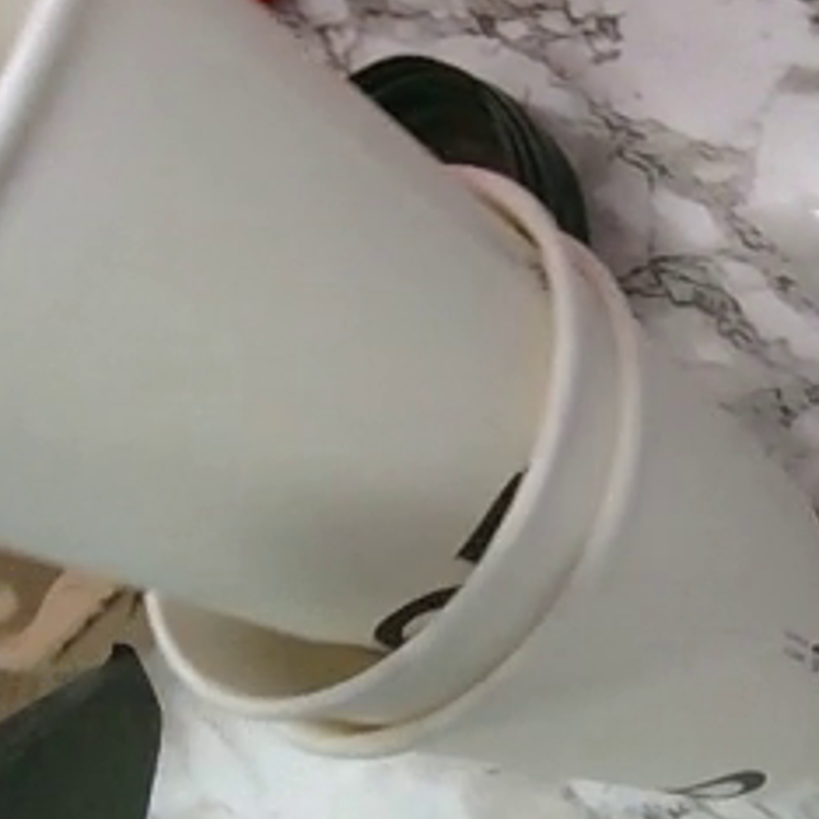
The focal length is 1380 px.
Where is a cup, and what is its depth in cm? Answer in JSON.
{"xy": [138, 306], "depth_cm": 14.4}
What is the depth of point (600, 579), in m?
0.18
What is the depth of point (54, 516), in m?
0.16
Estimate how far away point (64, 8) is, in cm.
13.4
